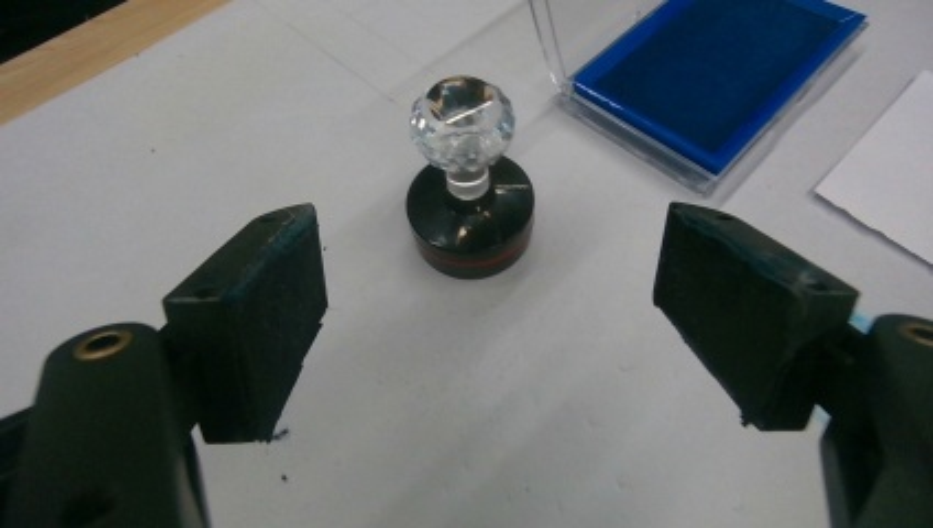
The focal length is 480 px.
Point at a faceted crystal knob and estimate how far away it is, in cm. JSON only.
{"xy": [460, 115], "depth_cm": 15.2}
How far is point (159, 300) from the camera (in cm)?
20.8
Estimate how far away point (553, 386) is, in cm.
17.9
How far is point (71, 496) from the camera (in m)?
0.047
